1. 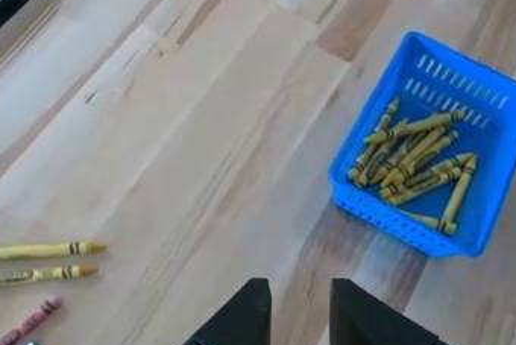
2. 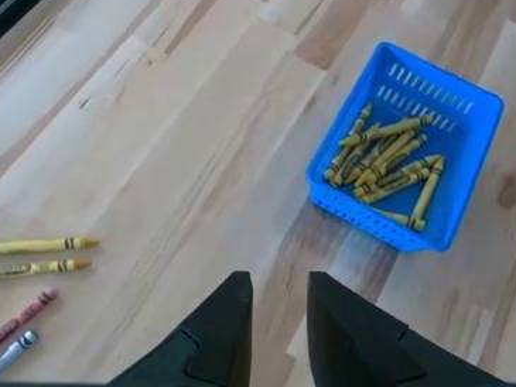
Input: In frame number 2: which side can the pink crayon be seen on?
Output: left
